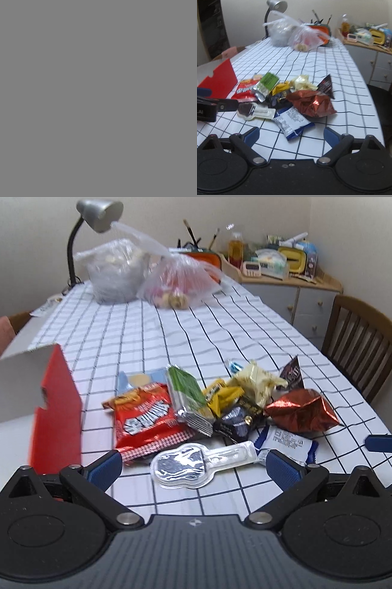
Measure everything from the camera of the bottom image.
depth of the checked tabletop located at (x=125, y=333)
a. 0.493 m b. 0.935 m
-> a
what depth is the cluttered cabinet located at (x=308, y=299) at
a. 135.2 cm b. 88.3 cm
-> b
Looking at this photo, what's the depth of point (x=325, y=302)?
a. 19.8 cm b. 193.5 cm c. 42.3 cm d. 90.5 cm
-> d
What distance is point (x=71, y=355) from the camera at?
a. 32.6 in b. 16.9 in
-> b
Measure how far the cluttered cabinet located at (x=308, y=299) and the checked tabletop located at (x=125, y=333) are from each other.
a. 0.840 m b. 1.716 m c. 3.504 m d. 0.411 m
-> a
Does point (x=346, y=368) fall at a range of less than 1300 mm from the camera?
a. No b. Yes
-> b
